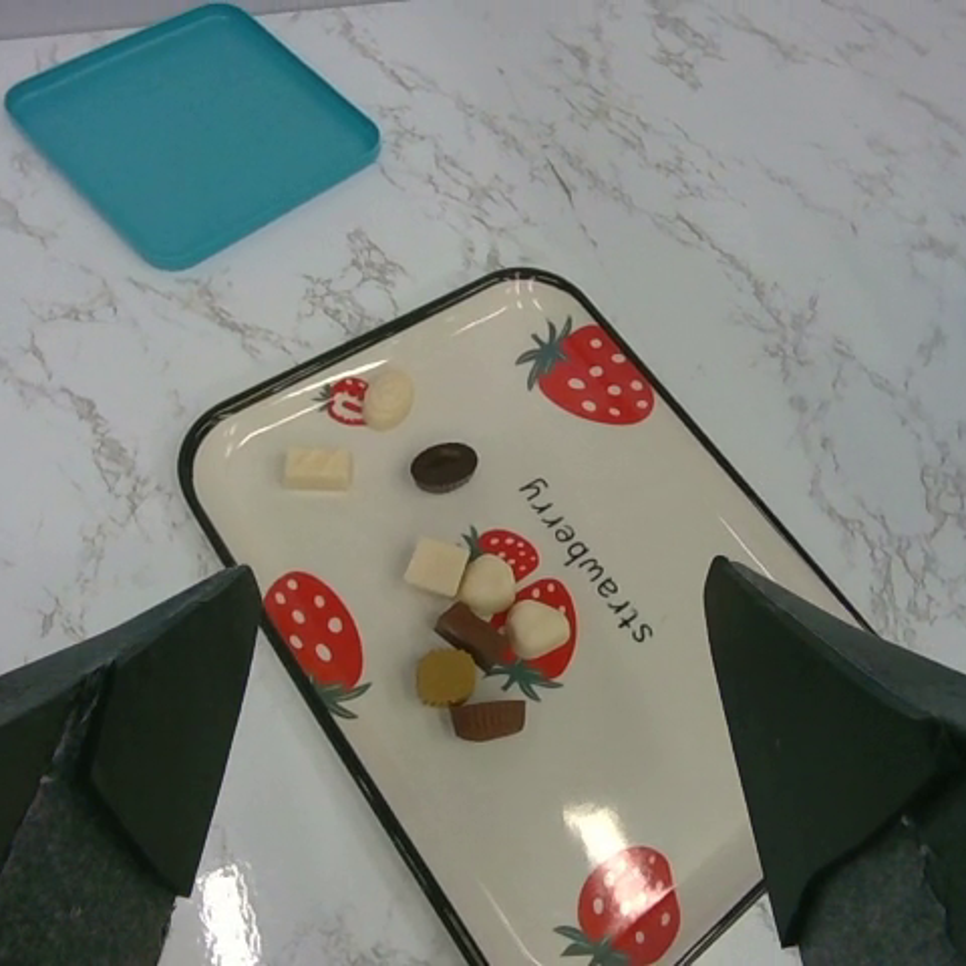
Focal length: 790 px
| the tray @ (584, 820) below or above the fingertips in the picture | below |
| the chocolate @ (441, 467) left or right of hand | left |
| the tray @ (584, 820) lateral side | right |
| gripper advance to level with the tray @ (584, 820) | 3.5cm |
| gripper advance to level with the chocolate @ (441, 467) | 19.6cm |
